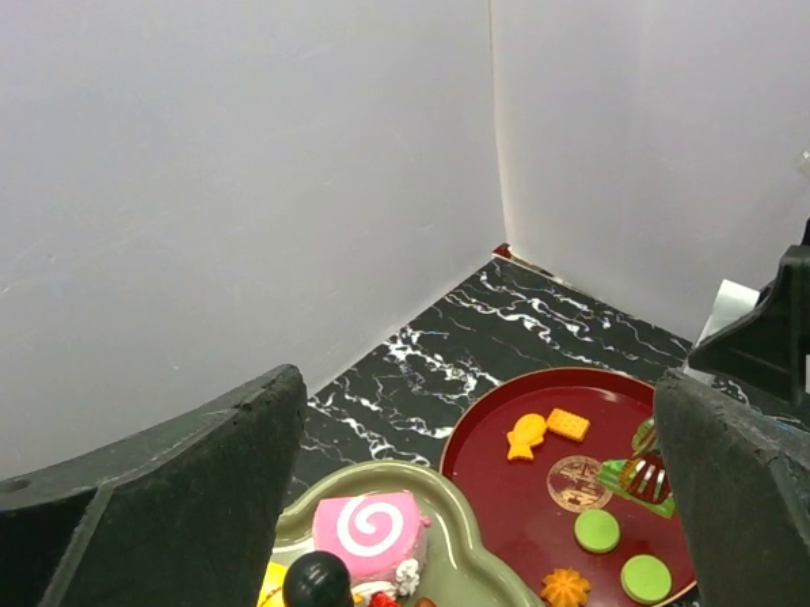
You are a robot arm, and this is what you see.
### Which side edge, left or right, could the green disc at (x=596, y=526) reach with the shorter sideways trip?
right

### Was the camera aimed too far left to have the green disc centred?
yes

